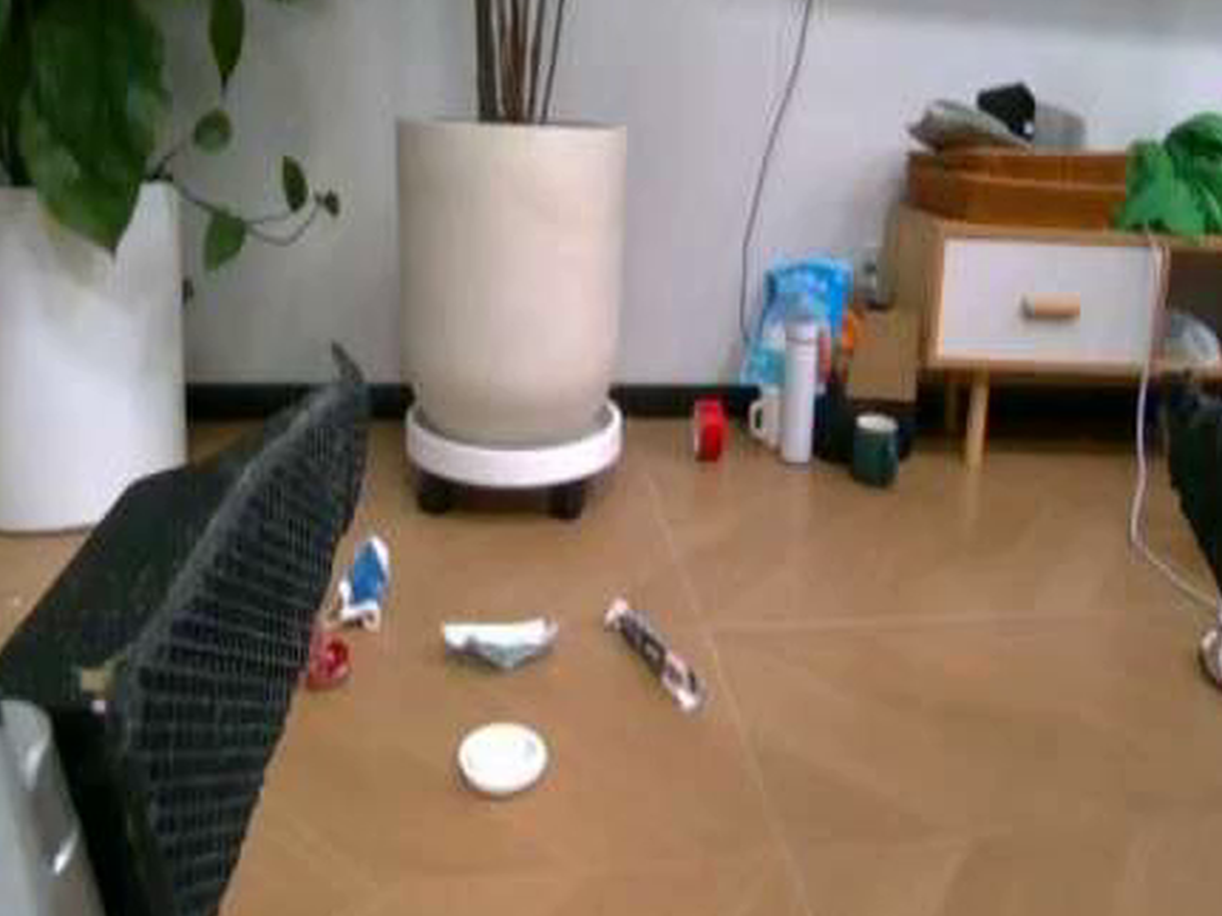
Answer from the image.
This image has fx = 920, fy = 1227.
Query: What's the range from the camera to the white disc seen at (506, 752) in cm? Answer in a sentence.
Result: I'd estimate 101.2 cm.
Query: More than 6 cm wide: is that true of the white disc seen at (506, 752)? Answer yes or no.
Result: Yes
